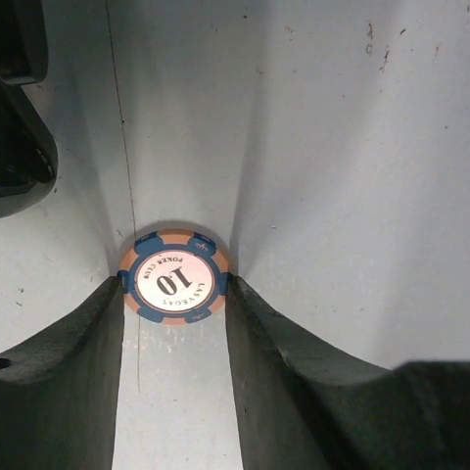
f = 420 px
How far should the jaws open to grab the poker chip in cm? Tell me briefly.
About 3.7 centimetres across.

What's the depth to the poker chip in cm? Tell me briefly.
That's 14.2 centimetres.

